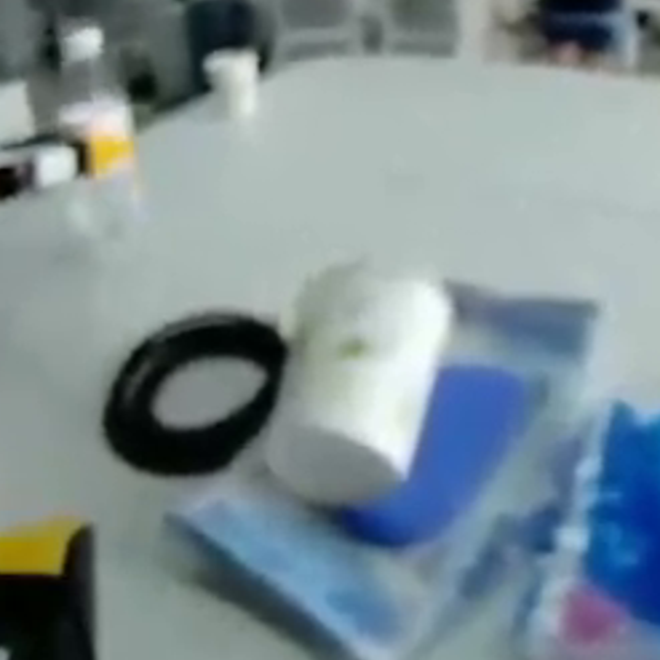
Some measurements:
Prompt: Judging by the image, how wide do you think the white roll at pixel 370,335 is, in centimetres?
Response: That'd be about 5 centimetres.

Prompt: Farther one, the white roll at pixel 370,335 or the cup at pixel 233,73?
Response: The cup is the more distant one.

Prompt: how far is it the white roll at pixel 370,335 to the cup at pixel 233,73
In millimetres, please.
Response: It's about 649 millimetres.

